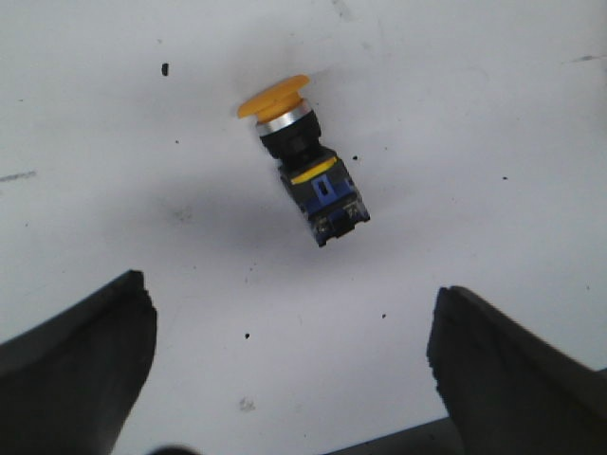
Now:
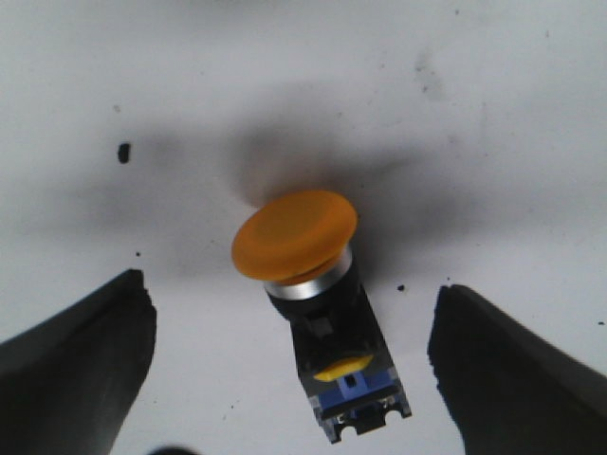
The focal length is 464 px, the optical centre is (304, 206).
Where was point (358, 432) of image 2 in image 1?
[337, 237]
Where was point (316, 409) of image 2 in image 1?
[304, 216]
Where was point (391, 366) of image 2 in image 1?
[348, 176]
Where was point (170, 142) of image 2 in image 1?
[192, 60]
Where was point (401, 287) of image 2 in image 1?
[355, 157]
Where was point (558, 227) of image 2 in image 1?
[450, 102]
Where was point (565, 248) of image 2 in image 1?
[461, 118]
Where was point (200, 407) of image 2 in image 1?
[227, 267]
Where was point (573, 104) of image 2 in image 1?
[434, 17]
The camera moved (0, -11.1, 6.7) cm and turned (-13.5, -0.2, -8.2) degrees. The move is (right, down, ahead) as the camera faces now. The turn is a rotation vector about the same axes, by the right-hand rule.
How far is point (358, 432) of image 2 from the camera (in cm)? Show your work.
Match in image 1: (337, 237)
Lens distortion: small
Without the rotation = (337, 237) rotated by (13.5, 0.2, 8.2) degrees = (342, 132)
Parallax in y = 132 - 432 = -300 px
Pixels from centre = 132 - 206 = -74 px
Depth = (focal length · move down - pixels from centre · move ahead) / parallax = (464 · (-11.1) - (-74) · 6.7) / (-300) = (-5150.4 - (-495.8)) / (-300) = -4654.6 / (-300) = 15.5 cm
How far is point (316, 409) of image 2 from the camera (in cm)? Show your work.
Match in image 1: (304, 216)
Lens distortion: small
Without the rotation = (304, 216) rotated by (13.5, 0.2, 8.2) degrees = (312, 106)
Parallax in y = 106 - 409 = -303 px
Pixels from centre = 106 - 206 = -100 px
Depth = (focal length · move down - pixels from centre · move ahead) / parallax = (464 · (-11.1) - (-100) · 6.7) / (-303) = (-5150.4 - (-670)) / (-303) = -4480.4 / (-303) = 14.8 cm
